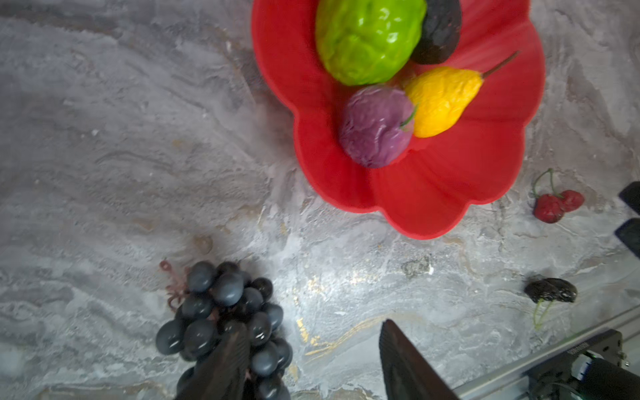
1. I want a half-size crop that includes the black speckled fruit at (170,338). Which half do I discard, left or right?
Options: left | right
right
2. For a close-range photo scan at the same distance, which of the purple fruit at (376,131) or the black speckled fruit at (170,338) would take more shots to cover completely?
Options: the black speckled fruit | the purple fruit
the purple fruit
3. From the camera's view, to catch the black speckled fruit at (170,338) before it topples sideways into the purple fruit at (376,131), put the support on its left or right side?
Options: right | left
right
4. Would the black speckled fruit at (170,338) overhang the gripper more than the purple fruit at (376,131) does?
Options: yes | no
no
